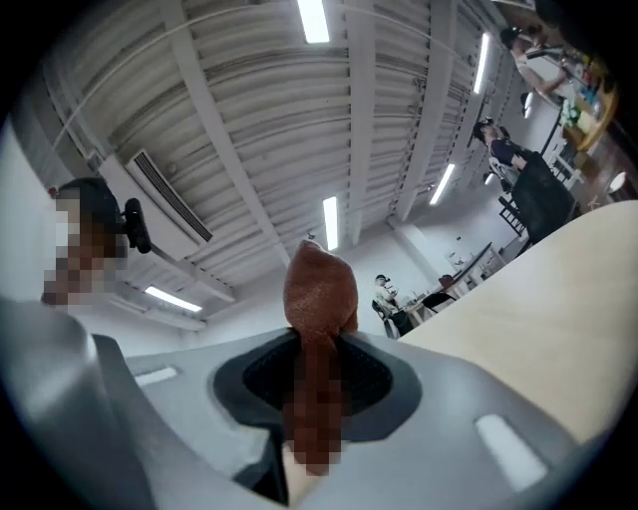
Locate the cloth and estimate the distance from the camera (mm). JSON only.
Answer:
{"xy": [319, 294], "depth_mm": 86}

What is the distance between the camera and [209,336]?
317.6cm

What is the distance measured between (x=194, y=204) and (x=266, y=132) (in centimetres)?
138.9

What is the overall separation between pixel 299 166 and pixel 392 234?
326.8cm

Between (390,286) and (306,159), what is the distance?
2.612 m

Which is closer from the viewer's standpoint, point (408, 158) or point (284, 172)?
point (284, 172)

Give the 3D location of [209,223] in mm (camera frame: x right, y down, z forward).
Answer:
(-1739, -494, 2067)

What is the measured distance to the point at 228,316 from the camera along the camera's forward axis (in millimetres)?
3419

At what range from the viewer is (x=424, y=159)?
2468 mm

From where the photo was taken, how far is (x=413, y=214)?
425.8 centimetres

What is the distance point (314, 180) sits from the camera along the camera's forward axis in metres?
2.361

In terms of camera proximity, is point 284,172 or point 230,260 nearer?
point 284,172

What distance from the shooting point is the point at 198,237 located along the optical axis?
6.019ft

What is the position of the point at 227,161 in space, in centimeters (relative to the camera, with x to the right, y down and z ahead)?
(-102.2, -103.7, 137.5)

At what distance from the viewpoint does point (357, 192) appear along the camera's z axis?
2.680m

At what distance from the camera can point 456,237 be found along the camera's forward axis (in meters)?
3.708

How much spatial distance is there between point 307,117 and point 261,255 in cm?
269.4

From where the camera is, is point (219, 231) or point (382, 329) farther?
point (382, 329)
